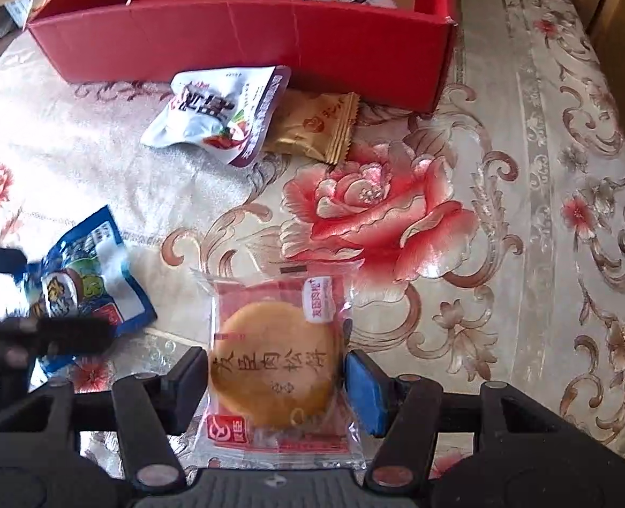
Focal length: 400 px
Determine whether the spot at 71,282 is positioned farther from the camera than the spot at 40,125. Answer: nope
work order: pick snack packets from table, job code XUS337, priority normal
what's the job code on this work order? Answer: XUS337
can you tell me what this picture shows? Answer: a black gripper is around a clear packet with a round biscuit-like snack in it, with a few other small wrapped packets and a red box nearby.
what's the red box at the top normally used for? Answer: it's normally used for holding or storing things.
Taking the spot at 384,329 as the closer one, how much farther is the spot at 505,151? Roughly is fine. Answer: Looks like 0.03 m.
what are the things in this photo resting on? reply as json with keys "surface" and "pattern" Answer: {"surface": "tablecloth", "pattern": "floral"}
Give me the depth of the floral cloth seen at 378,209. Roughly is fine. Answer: It's 0.20 m away.
